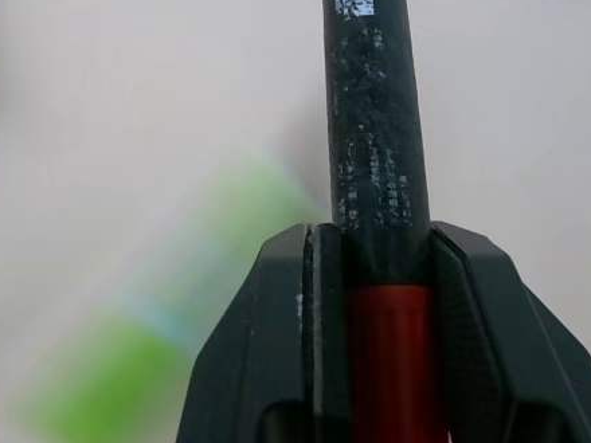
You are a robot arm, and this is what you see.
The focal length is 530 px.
Distance of the point at (253, 286) relative to the red marker at (374, 118) in centimeters? Answer: 3.6 cm
Compute the depth of the red marker at (374, 118) in camera coordinates. Give it in centimeters. Answer: 9.1 cm
Let me check the distance from the point at (396, 377) to the point at (546, 309). Give it in centimeters. Answer: 2.2 cm
Range to the point at (207, 414) in centimeters? Answer: 6.2 cm
